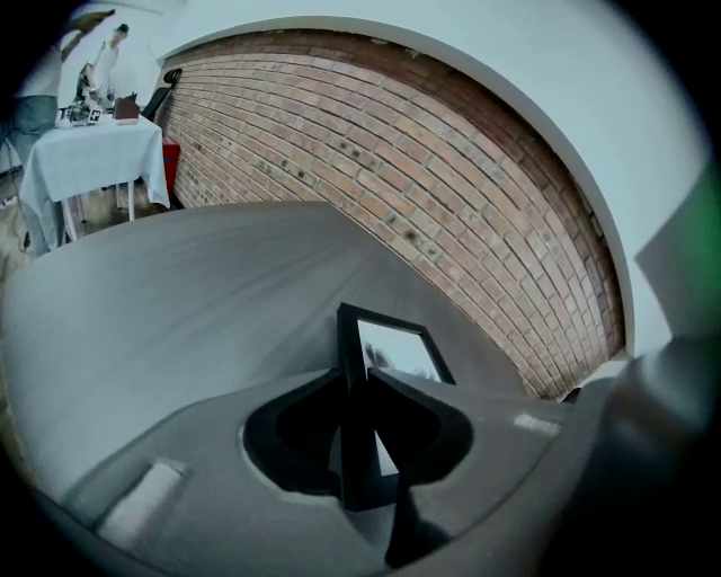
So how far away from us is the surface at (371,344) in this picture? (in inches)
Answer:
5.5
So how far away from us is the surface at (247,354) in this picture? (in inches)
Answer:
5.5
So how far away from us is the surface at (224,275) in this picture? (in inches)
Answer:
7.0
